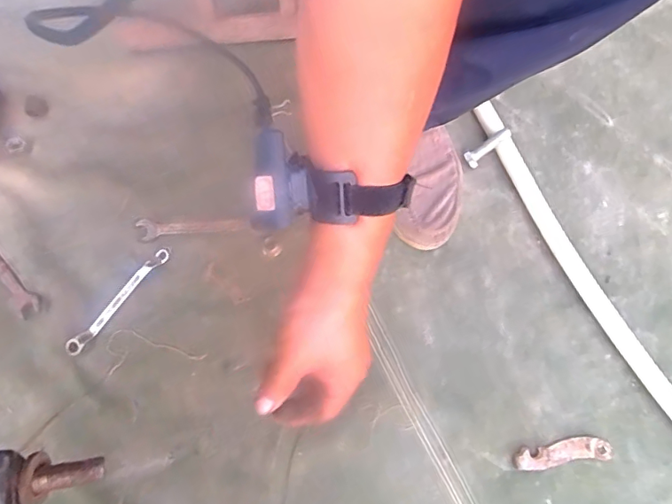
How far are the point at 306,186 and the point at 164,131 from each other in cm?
32.7

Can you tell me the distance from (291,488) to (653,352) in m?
0.40

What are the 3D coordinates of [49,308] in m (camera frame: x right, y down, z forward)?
(-0.300, 0.060, 0.530)

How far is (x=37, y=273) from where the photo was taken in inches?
21.17

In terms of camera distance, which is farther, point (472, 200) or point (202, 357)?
point (472, 200)

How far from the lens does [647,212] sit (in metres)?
0.56

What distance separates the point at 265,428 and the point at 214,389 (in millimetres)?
67

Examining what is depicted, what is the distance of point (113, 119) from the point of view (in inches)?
23.68

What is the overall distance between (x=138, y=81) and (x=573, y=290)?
0.57 m

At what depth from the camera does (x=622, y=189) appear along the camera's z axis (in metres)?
0.57

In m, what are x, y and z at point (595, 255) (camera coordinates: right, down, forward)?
(0.292, 0.004, 0.542)

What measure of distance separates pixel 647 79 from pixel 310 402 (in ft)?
1.82

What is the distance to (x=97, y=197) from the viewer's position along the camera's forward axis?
559 mm

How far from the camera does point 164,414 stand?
0.50 meters

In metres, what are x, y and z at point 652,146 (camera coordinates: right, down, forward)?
(0.387, -0.129, 0.590)

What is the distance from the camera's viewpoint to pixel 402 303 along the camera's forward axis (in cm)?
53.3

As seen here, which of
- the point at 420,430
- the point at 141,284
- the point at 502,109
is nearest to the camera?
the point at 420,430

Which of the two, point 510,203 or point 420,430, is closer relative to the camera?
point 420,430

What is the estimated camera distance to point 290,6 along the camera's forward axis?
0.60 meters

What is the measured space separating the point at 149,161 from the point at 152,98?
8.7cm

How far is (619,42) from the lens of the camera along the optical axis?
635 millimetres

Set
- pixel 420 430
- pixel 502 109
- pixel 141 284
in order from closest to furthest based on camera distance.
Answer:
pixel 420 430, pixel 141 284, pixel 502 109

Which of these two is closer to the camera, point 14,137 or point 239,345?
point 239,345
